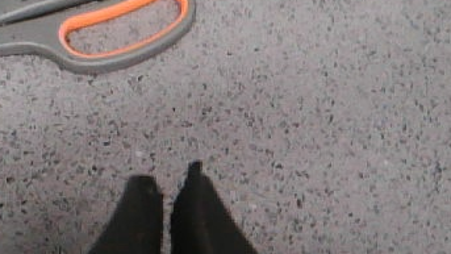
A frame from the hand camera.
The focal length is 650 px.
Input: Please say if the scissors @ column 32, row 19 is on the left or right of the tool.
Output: I'd say left.
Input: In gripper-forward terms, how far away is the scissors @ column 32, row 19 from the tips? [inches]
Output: 7.6 in ahead.
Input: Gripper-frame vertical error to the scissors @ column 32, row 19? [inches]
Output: The gripper should go 1.0 in down.
